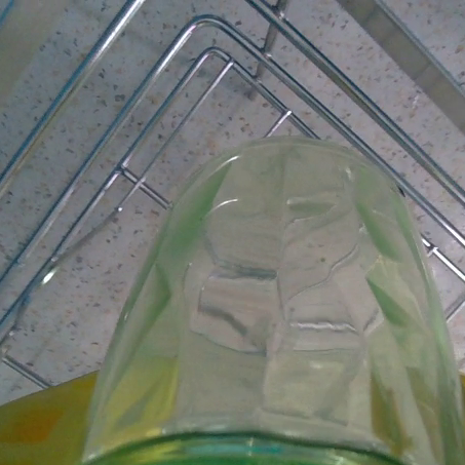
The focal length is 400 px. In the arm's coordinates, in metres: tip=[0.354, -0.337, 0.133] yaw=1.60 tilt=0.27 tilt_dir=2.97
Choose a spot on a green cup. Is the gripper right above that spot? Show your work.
Green cup: pixel (279, 328)
Where the gripper would land: (263, 264)
Gap right in the picture ~ 0.000 m
Gap up in the picture ~ 0.028 m (measured in the arm's xy plane; from this camera angle, the point appears below the landing spot)
Picture right, in the arm's axes = (cos(yaw), sin(yaw)) = (cos(1.60), sin(1.60)) = (-0.029, 1.000)
Picture up, in the arm's axes = (-sin(yaw), cos(yaw)) = (-1.000, -0.029)
Move = gap right * picture right + gap up * picture up = 0.000 * (-0.029, 1.000) + 0.028 * (-1.000, -0.029) = (-0.028, -0.001) m
Goal = tip + move = (0.354, -0.337) + (-0.028, -0.001) = (0.326, -0.338) m
Length of the move = sqrt((-0.028)**2 + (-0.001)**2) = 0.028 m
Lined up (within 0.02 m)? 0.028 >= 0.02, so no
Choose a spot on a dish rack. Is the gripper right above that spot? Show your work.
Dish rack: pixel (403, 143)
Where the gripper would land: (263, 264)
Gap right in the picture ~ 0.069 m
Gap up in the picture ~ 0.061 m
Picture right, in the arm's axes = (cos(yaw), sin(yaw)) = (cos(1.60), sin(1.60)) = (-0.029, 1.000)
Picture up, in the arm's axes = (-sin(yaw), cos(yaw)) = (-1.000, -0.029)
Move = gap right * picture right + gap up * picture up = 0.069 * (-0.029, 1.000) + 0.061 * (-1.000, -0.029) = (-0.063, 0.067) m
Goal = tip + move = (0.354, -0.337) + (-0.063, 0.067) = (0.291, -0.270) m
Length of the move = sqrt((-0.063)**2 + 0.067**2) = 0.092 m
Lined up (within 0.02 m)? 0.092 >= 0.02, so no
